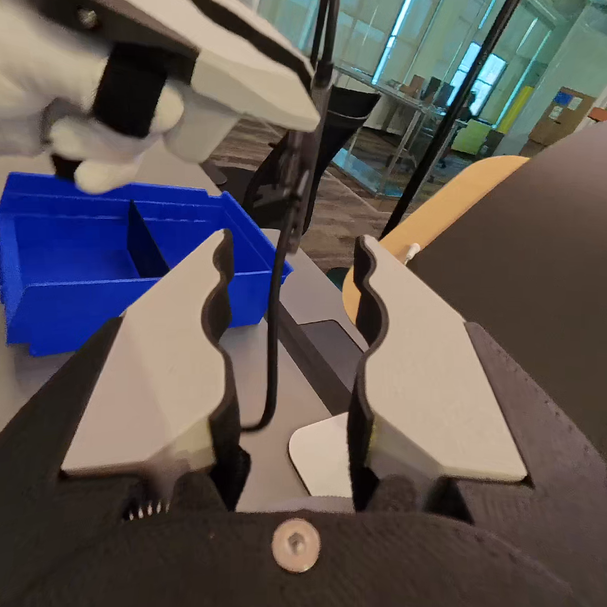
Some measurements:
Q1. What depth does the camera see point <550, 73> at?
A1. Estimated at 482.5 cm.

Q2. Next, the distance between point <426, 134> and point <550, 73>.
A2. Straight line: 204.8 cm.

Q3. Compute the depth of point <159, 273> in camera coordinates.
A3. Close to 46.3 cm.

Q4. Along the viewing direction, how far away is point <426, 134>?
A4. Approximately 434.0 cm.

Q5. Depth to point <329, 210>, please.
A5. I'd say 309.2 cm.

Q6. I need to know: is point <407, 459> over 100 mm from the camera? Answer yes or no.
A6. No.

